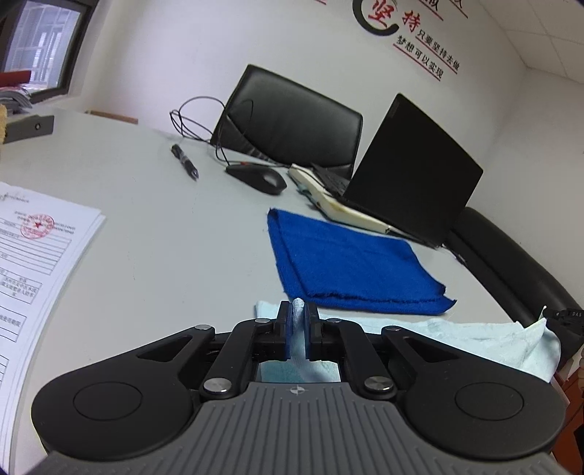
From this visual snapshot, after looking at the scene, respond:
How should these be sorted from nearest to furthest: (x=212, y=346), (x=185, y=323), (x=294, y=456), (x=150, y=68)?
(x=294, y=456) < (x=212, y=346) < (x=185, y=323) < (x=150, y=68)

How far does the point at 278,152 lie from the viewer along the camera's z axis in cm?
89.6

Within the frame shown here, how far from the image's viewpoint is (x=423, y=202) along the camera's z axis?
518 millimetres

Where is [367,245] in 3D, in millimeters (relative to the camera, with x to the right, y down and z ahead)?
(101, 8, 404)

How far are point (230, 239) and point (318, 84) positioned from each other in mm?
1609

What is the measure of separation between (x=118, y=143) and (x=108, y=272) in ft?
1.045

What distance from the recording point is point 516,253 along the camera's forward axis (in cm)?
166.1

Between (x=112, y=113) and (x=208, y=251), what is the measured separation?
168.6 centimetres

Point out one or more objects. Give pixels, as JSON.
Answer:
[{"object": "pale blue towel", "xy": [456, 338]}]

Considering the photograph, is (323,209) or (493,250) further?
(493,250)

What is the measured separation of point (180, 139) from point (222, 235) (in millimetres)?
347

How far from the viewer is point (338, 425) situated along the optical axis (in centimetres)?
4.7

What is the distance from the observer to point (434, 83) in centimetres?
167.0

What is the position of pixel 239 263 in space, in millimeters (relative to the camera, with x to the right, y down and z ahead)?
(-56, 22, 253)

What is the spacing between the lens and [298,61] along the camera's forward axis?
1423 mm

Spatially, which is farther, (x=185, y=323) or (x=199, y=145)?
(x=199, y=145)

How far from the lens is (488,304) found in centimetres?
45.4

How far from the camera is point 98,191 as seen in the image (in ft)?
0.789
